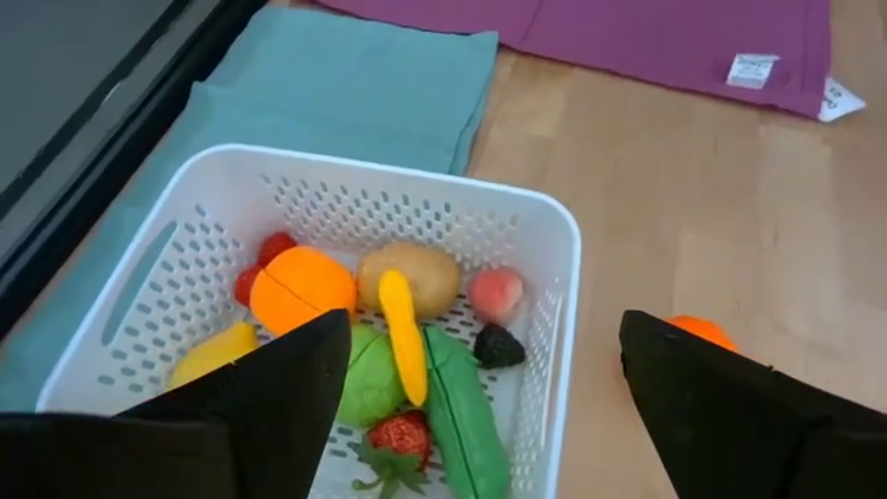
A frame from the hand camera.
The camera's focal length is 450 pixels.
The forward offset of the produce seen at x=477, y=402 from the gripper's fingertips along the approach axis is 0.082 m.
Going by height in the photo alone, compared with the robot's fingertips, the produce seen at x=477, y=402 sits lower.
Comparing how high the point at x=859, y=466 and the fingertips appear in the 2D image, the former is lower.
